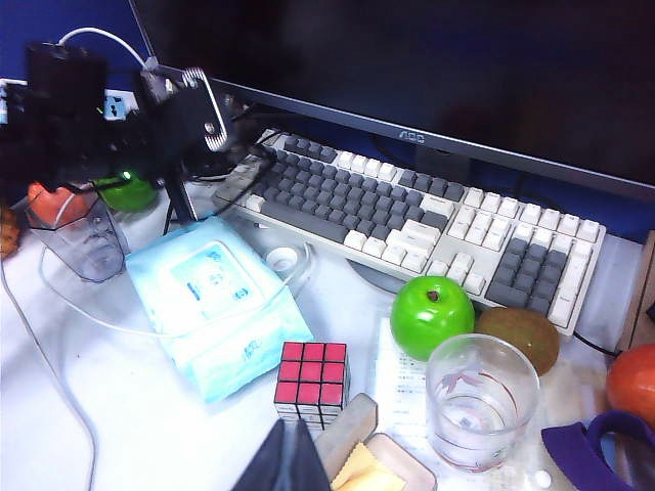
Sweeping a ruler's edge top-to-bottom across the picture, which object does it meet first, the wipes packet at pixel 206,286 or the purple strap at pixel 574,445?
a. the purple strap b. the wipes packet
b.
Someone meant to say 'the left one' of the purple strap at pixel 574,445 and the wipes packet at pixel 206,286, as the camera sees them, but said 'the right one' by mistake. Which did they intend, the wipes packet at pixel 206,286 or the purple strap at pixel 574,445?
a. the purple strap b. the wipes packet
b.
